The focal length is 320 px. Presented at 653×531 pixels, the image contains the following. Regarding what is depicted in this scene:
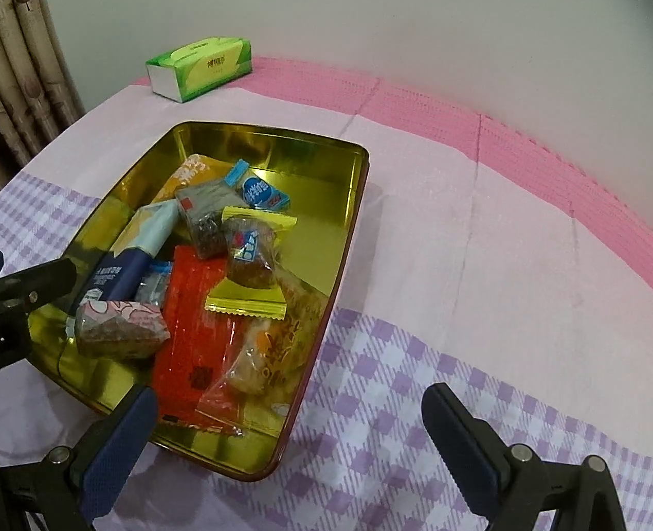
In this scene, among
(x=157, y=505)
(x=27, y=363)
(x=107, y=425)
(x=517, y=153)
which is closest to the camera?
(x=107, y=425)

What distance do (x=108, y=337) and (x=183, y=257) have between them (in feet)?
0.245

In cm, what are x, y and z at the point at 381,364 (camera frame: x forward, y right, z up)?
(18.8, 3.5, -6.0)

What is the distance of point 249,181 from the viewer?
0.760ft

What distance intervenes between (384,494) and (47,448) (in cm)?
22.3

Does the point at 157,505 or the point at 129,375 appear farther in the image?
the point at 129,375

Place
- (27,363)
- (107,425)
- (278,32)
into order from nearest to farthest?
(107,425) → (27,363) → (278,32)

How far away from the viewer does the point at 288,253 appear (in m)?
0.229

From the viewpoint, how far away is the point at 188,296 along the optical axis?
0.573 ft

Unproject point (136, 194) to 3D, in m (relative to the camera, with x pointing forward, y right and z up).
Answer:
(0.221, -0.153, 0.062)

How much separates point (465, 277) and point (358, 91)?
0.314 metres

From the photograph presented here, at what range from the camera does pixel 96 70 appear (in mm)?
591

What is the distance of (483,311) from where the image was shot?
0.218 meters

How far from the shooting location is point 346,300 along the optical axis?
212 millimetres

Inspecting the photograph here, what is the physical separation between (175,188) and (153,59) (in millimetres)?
311

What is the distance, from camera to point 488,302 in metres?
0.223

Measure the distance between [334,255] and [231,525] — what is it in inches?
7.55

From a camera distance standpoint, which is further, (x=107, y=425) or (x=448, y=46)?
(x=448, y=46)

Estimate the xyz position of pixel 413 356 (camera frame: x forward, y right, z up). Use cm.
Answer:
(19.3, 5.7, -5.7)

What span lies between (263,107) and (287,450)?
0.372m

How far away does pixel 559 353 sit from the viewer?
0.203 meters

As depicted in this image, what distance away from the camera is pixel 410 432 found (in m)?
0.164

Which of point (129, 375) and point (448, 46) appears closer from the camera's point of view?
point (129, 375)
